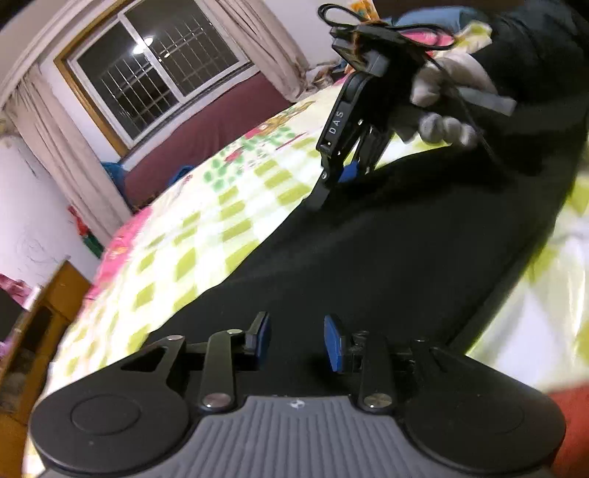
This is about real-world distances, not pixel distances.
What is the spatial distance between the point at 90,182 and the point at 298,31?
207.7cm

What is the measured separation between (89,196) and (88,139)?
517 mm

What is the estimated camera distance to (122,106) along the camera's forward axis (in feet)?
5.867

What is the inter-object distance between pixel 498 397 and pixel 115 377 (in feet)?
0.329

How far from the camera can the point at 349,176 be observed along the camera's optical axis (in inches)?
10.41

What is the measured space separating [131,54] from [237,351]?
268.8 cm

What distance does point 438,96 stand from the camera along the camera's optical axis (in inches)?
6.73

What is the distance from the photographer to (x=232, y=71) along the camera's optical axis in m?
1.817

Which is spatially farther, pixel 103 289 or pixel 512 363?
pixel 103 289

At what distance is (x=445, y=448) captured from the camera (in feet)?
0.120

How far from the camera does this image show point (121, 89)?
1707 mm

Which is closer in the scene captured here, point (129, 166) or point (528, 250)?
point (528, 250)

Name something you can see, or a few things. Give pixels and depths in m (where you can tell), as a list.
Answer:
- black pants (387, 250)
- checked bedspread (206, 235): 0.470 m

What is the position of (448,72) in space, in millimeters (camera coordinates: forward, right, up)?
(162, 124, 148)

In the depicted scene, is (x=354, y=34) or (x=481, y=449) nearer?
(x=481, y=449)

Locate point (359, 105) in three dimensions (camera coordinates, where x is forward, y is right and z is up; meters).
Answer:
(0.181, 0.047, 0.110)

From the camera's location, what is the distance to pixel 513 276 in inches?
5.56

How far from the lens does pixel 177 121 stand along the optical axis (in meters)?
1.849
